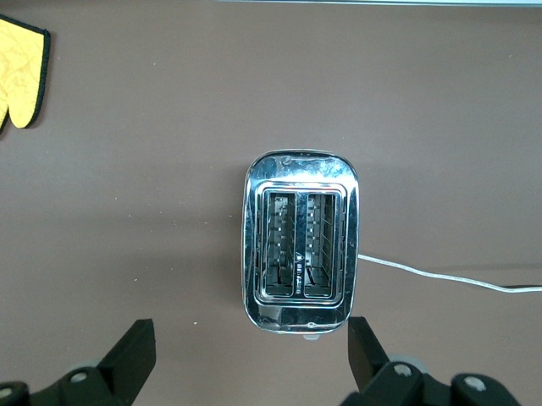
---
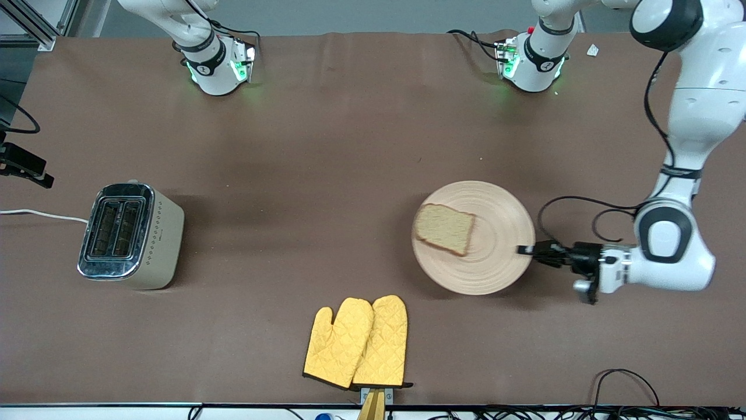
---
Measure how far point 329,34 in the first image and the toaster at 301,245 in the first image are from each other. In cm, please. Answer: 40.0 cm
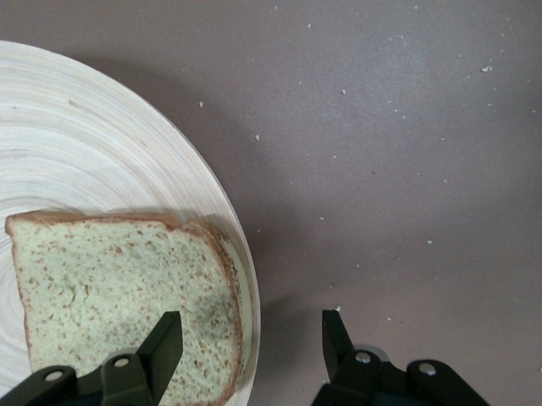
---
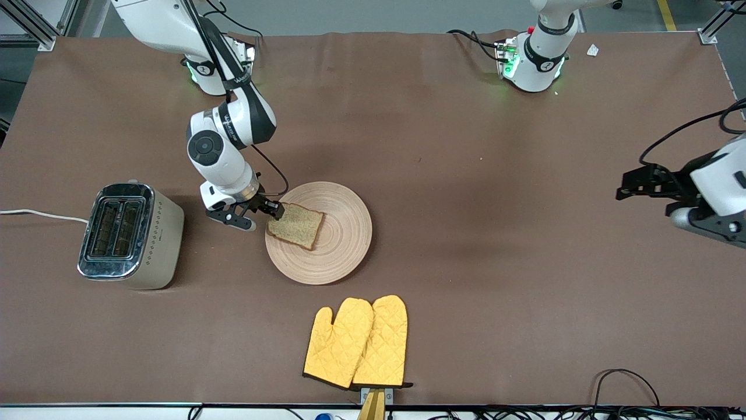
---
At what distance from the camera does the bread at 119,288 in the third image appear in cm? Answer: 17.6 cm
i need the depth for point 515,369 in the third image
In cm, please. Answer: 20.5 cm
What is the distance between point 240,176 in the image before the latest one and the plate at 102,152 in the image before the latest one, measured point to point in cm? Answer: 7.8 cm
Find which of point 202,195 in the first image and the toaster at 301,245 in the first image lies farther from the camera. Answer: point 202,195 in the first image
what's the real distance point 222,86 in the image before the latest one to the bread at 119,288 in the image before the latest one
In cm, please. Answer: 12.9 cm
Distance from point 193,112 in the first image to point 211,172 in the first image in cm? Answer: 11.4 cm
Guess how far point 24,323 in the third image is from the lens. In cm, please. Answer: 18.4 cm
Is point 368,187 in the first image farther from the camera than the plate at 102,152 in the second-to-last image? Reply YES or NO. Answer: YES
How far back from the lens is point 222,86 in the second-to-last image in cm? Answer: 19.7 cm
